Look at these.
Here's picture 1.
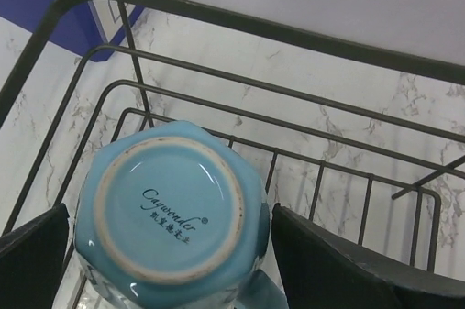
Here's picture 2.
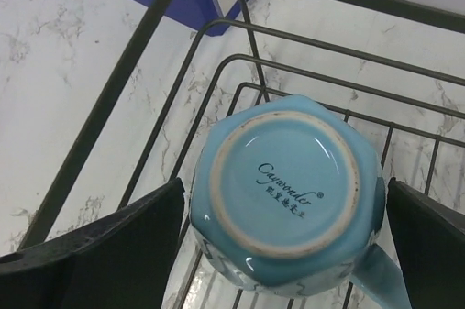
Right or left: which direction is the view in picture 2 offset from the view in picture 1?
Left
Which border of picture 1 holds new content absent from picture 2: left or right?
Right
